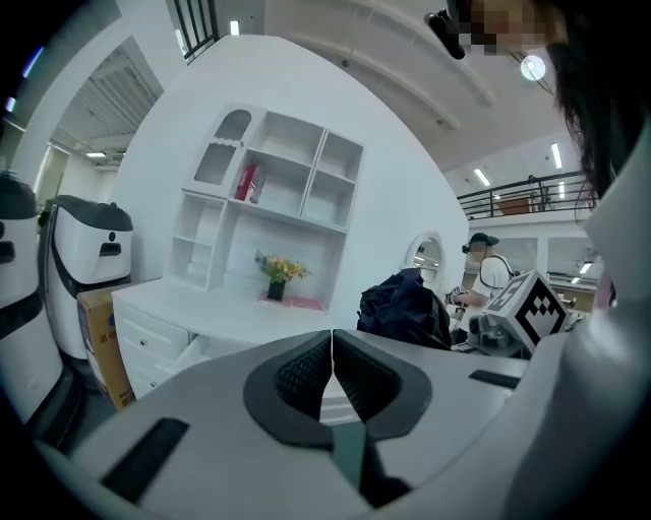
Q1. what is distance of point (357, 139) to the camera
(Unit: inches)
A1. 44.4 in.

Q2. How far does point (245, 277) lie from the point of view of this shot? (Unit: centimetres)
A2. 96.2 cm.

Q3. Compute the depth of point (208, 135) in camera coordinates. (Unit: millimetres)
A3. 610 mm.

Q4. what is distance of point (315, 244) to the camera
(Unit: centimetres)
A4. 109.1 cm.

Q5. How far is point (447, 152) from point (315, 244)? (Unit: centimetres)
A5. 524.8 cm.

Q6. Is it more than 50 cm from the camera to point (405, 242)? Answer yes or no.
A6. Yes.

